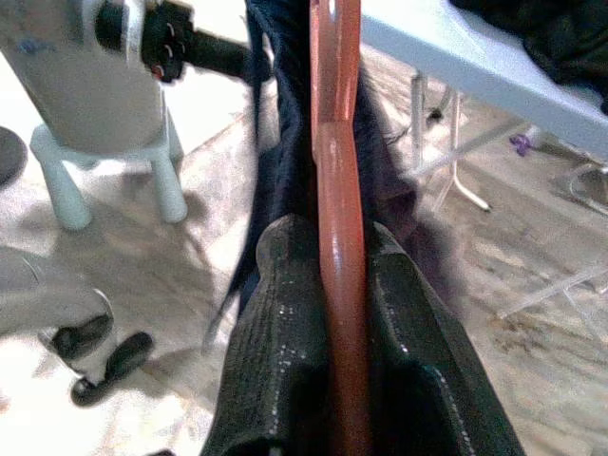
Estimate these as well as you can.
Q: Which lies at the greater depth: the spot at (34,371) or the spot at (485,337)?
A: spot at (485,337)
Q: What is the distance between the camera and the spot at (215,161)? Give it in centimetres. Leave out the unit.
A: 119.9
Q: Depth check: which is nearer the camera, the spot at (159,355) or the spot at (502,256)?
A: spot at (159,355)
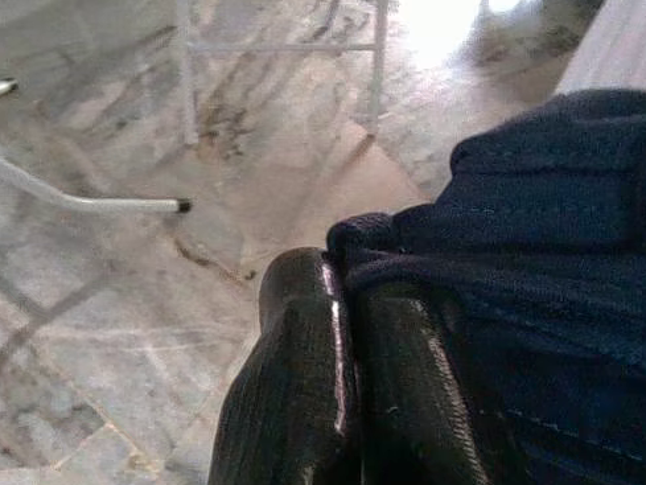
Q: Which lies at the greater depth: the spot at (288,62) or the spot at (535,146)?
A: spot at (288,62)
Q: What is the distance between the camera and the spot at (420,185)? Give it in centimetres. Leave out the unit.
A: 111.3
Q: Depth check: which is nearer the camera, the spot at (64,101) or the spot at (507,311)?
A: spot at (507,311)
